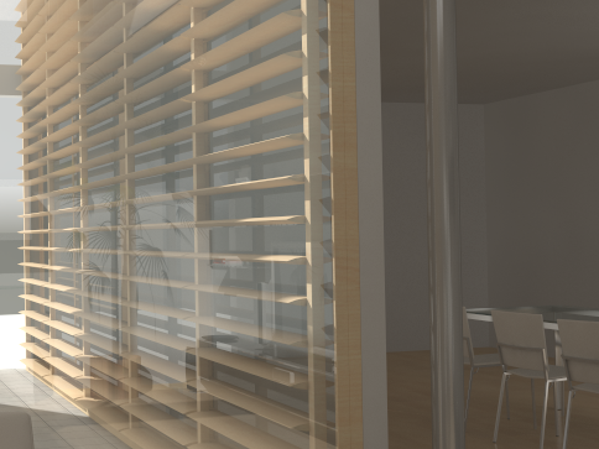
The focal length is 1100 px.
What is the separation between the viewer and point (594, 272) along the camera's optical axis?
426 inches

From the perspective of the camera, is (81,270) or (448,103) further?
(448,103)

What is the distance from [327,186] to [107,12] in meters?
1.01

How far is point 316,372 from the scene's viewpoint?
400cm

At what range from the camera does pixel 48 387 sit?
362 centimetres

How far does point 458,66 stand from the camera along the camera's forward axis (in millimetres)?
9546

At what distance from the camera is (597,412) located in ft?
26.4

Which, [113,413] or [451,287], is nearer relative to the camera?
[113,413]

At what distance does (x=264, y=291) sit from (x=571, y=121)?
25.6 ft

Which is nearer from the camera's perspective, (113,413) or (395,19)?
(113,413)

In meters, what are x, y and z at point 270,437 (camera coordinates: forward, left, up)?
(3.93, 0.11, -0.76)

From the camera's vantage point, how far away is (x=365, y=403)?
407cm

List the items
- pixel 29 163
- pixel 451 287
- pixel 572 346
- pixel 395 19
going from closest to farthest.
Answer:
pixel 29 163 → pixel 451 287 → pixel 572 346 → pixel 395 19

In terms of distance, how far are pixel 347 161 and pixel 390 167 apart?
26.4 feet

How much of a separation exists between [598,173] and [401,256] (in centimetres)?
233

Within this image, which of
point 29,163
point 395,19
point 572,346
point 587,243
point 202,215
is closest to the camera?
point 29,163

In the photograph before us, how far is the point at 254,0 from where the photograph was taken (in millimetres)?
3928

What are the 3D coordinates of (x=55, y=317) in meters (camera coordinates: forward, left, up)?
(3.63, 0.82, -0.31)

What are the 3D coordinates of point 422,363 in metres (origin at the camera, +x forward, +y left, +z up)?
(11.02, -1.20, -1.36)

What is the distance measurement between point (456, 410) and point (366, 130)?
108cm

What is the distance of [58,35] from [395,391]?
5.99 metres

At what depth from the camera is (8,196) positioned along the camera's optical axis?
3.58 m

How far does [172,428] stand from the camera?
12.4 feet
